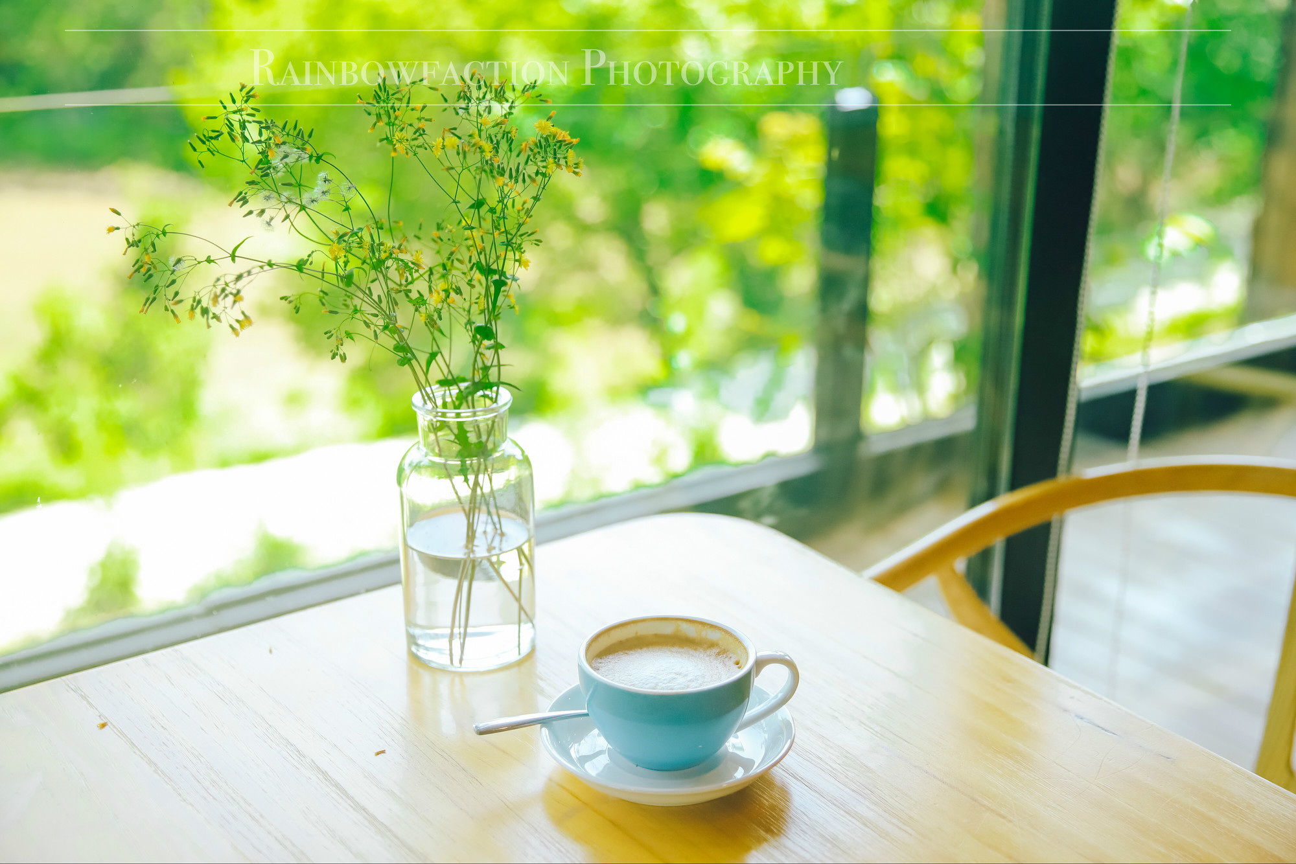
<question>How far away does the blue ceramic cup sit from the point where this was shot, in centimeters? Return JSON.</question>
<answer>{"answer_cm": 91.3}</answer>
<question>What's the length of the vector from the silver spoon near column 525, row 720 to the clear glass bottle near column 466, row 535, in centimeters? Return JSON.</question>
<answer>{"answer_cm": 14.0}</answer>
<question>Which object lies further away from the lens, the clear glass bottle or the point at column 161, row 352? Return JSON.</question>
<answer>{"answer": "point at column 161, row 352"}</answer>
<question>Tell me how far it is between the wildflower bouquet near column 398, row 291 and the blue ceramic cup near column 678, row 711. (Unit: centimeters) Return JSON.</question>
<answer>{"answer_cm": 30.1}</answer>
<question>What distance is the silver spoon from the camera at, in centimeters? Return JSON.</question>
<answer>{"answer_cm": 96.6}</answer>
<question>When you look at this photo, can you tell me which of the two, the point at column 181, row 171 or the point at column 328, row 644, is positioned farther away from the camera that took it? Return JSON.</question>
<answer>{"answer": "point at column 181, row 171"}</answer>
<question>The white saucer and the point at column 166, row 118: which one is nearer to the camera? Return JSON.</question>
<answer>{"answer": "white saucer"}</answer>
